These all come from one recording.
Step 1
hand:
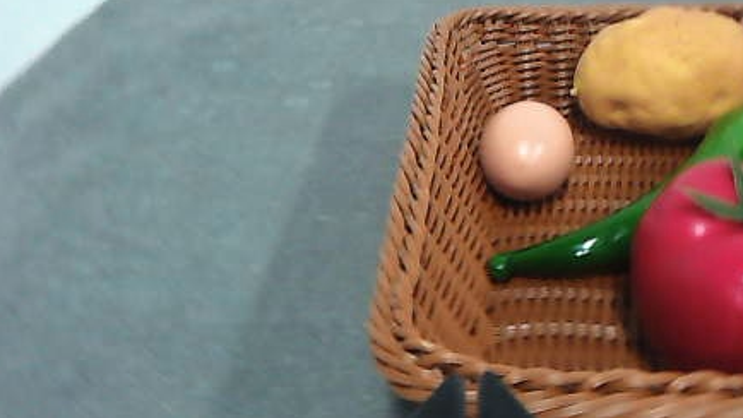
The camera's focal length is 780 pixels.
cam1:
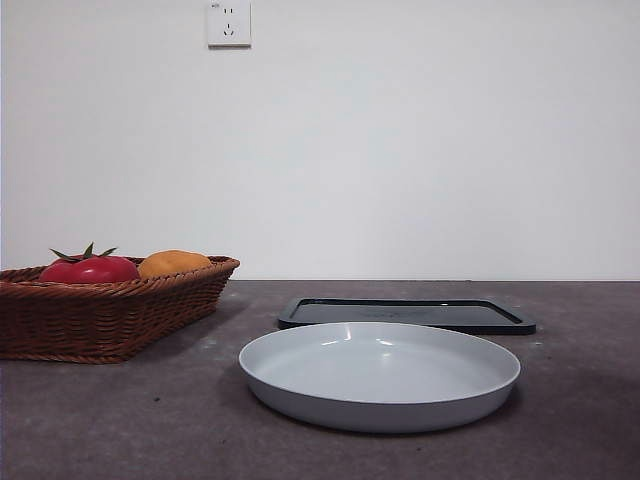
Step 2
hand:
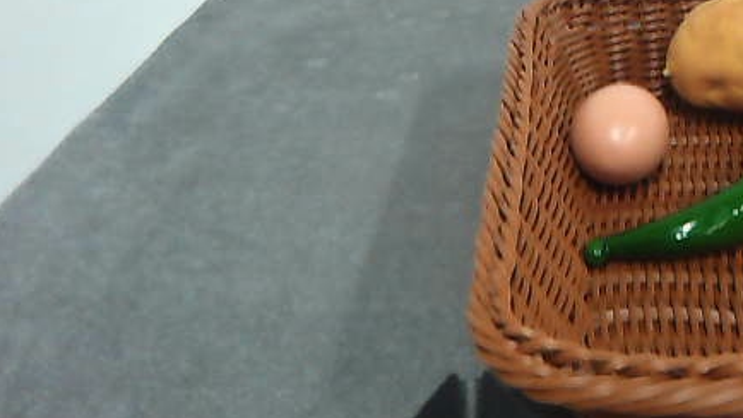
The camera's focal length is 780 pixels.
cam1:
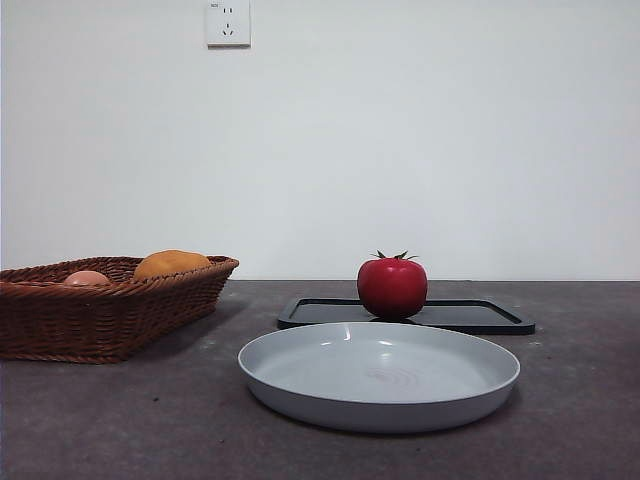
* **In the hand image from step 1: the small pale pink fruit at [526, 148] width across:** 4.3 cm
